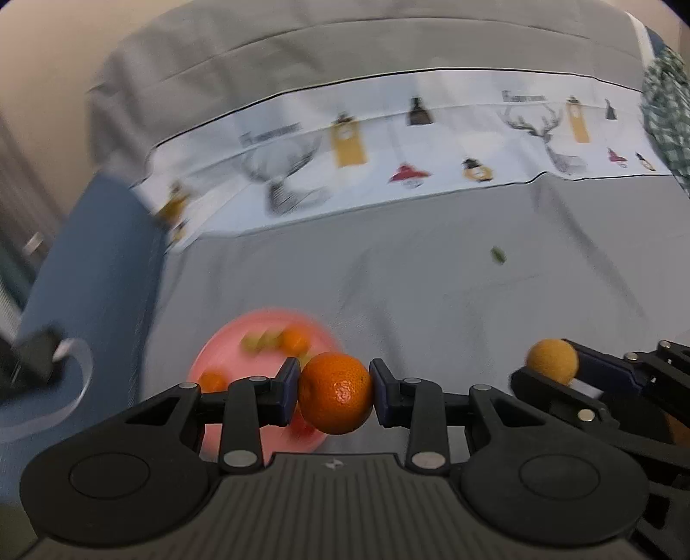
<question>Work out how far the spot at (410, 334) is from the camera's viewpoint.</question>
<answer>386 millimetres.</answer>
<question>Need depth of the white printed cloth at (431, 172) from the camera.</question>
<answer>579 millimetres.</answer>
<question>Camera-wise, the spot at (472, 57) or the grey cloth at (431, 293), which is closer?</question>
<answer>The grey cloth at (431, 293).</answer>
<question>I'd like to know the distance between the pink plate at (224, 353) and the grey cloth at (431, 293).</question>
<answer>286 millimetres.</answer>
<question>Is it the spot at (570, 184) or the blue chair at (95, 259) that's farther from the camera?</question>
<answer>The spot at (570, 184).</answer>
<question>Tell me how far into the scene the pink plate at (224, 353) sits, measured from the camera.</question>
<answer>396 millimetres.</answer>
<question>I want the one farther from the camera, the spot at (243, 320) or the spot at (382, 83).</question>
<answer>The spot at (382, 83).</answer>
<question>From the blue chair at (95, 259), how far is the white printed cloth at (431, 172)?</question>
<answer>607 millimetres.</answer>
